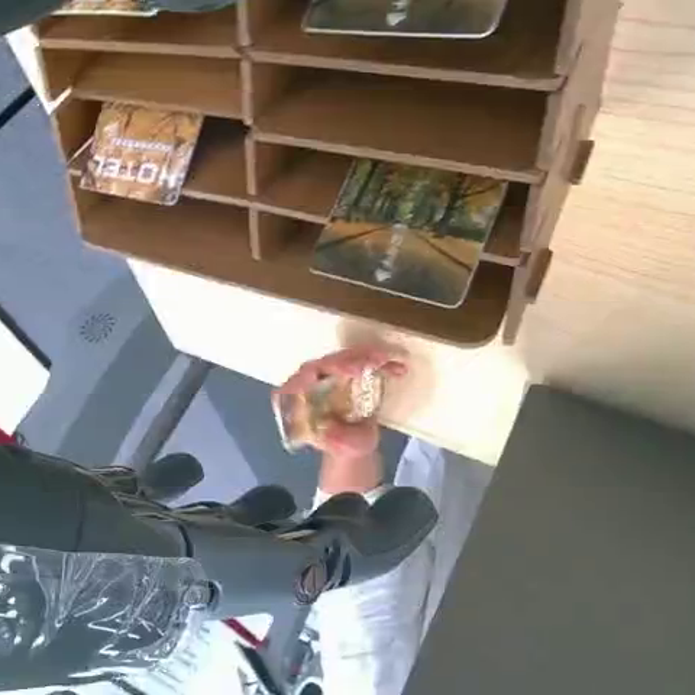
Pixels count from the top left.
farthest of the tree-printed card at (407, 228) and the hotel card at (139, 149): The hotel card
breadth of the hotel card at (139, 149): 1.4 inches
